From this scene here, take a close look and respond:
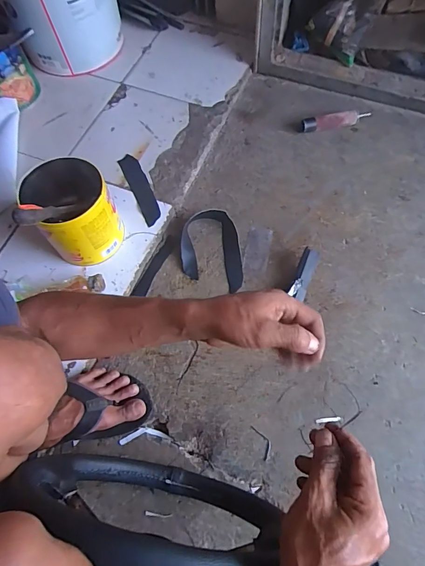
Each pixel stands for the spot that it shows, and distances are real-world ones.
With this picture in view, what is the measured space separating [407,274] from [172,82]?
2.386 ft

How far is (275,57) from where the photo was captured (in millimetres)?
948

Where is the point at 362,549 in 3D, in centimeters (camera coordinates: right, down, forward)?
(11.4, 20.3, 28.2)

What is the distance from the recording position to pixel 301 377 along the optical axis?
0.665 metres

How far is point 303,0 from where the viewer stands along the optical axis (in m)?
0.902

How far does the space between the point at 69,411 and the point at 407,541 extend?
1.811 feet

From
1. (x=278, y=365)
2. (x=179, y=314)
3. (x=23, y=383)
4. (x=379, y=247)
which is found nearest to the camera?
(x=23, y=383)

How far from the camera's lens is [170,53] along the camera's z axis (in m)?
0.994

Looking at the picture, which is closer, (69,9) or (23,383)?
(23,383)

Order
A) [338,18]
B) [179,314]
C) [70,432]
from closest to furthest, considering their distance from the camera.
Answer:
[179,314] < [70,432] < [338,18]

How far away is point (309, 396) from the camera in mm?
652

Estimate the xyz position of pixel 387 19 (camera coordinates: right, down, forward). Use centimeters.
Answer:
(40.6, -61.4, 86.5)

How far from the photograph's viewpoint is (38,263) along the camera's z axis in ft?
2.476

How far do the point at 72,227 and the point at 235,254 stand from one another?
32.1 cm

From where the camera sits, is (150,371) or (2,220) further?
(2,220)

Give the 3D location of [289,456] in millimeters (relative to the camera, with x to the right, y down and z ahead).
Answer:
(126, 287, 613)

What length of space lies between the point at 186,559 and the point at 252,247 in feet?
1.885

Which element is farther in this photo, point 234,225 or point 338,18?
point 338,18

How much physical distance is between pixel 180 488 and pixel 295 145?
2.480 ft

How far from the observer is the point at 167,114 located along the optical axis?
0.910 metres

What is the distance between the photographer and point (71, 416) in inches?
23.33

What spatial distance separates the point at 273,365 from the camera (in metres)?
0.672

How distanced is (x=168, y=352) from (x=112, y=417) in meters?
0.147
